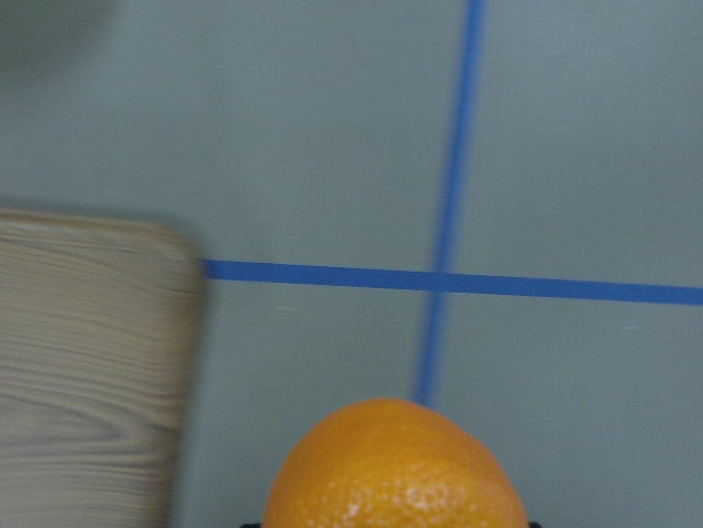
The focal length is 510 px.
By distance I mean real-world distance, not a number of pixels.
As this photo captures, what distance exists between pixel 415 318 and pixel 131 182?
0.526 ft

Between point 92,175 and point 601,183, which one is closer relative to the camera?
point 92,175

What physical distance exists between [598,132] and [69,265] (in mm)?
276

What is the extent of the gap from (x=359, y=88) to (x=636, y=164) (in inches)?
6.07

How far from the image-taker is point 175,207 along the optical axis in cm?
25.7

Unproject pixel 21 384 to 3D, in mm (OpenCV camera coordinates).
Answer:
(-156, 55, 240)

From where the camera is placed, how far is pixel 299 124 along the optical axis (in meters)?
0.26

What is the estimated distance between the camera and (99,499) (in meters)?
0.24

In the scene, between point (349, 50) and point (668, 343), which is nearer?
point (349, 50)

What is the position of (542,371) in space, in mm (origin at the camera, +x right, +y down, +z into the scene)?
(103, 56, 276)

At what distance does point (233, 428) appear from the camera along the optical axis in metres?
0.27

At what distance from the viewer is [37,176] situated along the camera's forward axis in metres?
0.25

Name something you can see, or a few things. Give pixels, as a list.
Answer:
- orange (394, 471)

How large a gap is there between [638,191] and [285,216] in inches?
7.49

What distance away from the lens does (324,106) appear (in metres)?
0.26

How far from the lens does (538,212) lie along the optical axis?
10.71 inches

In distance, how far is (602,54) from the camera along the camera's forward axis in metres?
0.27
